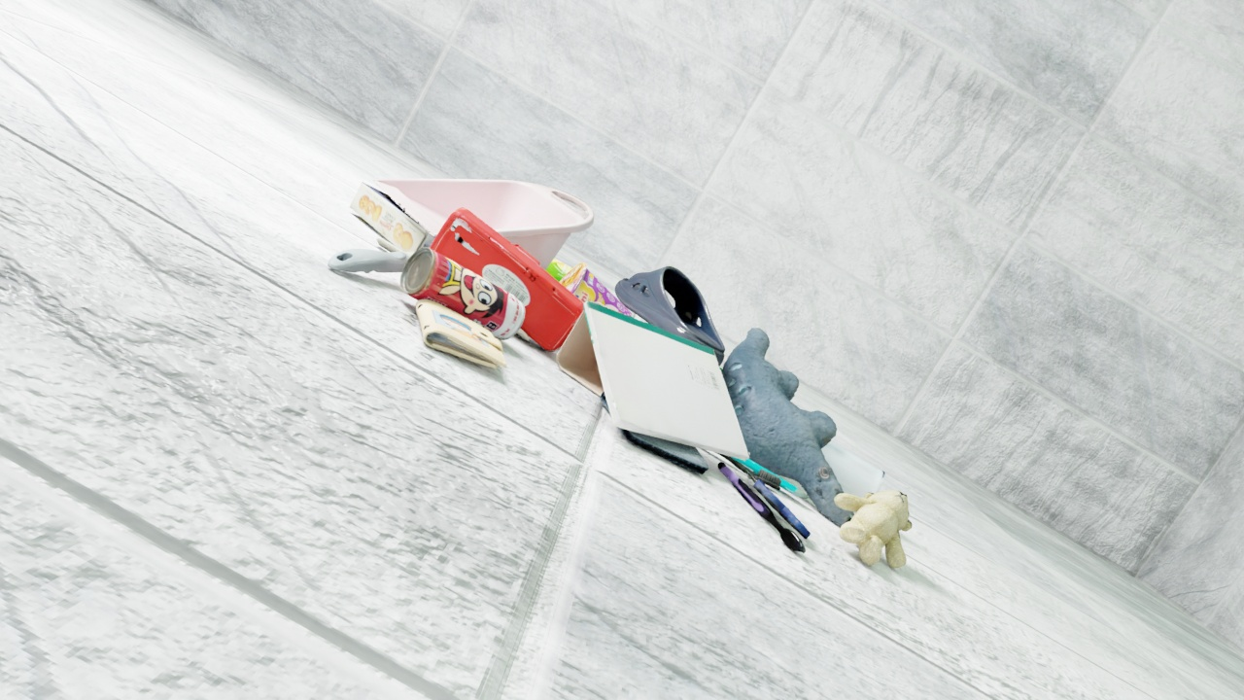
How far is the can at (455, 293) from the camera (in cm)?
94.9
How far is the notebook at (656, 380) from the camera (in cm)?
96.1
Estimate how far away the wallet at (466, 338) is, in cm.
86.4
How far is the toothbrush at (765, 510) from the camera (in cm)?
90.7
